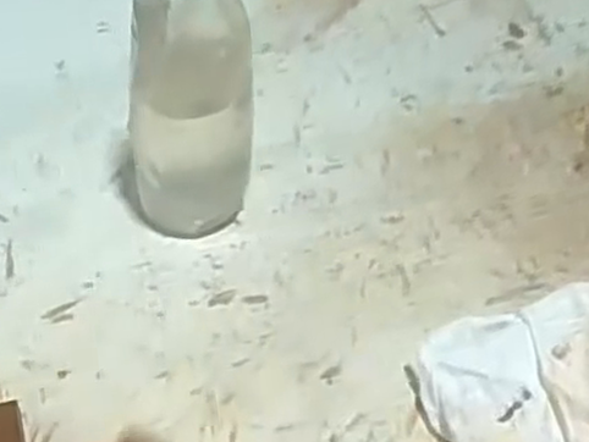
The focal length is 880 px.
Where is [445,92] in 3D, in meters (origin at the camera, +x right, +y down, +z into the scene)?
(0.108, -0.093, 0.710)

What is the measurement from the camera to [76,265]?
1.892 ft

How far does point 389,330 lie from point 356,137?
16.5 centimetres

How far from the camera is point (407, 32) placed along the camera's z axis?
0.753 m

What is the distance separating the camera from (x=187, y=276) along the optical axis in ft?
1.904

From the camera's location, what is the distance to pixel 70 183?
24.53 inches

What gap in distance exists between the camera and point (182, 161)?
0.539 m

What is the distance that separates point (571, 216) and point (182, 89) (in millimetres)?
279

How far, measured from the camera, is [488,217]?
63.2cm

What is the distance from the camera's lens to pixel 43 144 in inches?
25.29

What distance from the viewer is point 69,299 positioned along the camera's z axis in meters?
0.558

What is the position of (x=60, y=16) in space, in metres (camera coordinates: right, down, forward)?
(-0.193, -0.168, 0.733)

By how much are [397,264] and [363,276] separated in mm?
26

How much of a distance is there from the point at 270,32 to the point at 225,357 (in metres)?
0.304

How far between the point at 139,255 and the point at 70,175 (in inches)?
3.56

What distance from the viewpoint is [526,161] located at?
2.184ft

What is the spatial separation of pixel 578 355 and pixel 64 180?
35.3cm

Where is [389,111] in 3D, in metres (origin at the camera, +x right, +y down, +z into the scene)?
(0.067, -0.078, 0.692)
